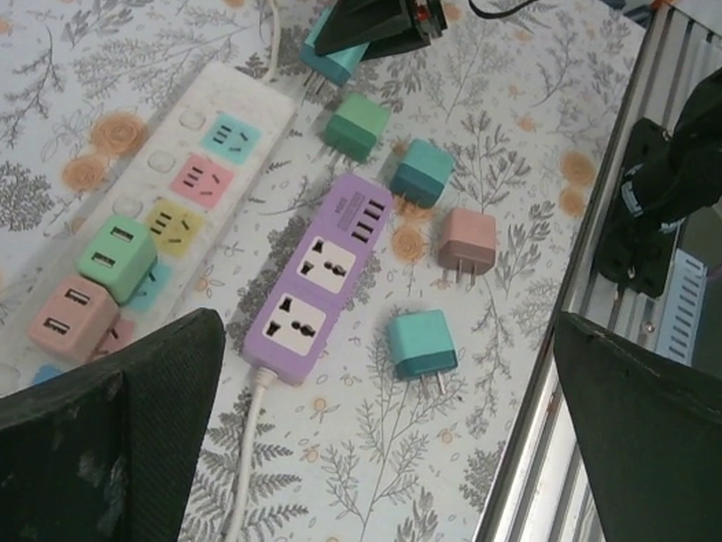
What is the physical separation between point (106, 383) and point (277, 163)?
36.1cm

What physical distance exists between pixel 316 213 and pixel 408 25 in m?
0.159

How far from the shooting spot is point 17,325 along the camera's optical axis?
1.066ft

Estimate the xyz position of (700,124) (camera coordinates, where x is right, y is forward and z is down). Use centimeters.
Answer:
(26.2, 39.7, -11.3)

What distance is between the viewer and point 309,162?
0.446 meters

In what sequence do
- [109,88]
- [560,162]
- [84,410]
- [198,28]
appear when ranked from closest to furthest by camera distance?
[84,410] < [109,88] < [198,28] < [560,162]

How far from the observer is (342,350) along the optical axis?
398 mm

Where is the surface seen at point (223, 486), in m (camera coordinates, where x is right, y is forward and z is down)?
(-0.088, 0.349, 0.137)

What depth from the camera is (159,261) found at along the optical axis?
0.358m

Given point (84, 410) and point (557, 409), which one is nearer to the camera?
point (84, 410)

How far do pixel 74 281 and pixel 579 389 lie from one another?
0.270 m

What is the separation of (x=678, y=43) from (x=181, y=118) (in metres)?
0.593

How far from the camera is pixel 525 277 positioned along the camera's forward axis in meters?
0.458

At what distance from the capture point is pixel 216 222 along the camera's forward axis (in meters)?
0.376

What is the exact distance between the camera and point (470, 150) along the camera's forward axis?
492mm

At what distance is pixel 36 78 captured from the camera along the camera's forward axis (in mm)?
413

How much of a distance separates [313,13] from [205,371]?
45.5 centimetres

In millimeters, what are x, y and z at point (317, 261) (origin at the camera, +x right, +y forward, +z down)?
(-30, 385, -7)

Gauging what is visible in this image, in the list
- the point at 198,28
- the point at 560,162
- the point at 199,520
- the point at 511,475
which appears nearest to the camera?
the point at 199,520

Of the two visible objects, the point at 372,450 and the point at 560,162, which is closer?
the point at 372,450

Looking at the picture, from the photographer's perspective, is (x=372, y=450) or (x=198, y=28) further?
(x=198, y=28)

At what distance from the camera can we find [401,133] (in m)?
0.479

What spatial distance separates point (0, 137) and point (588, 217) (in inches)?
19.27
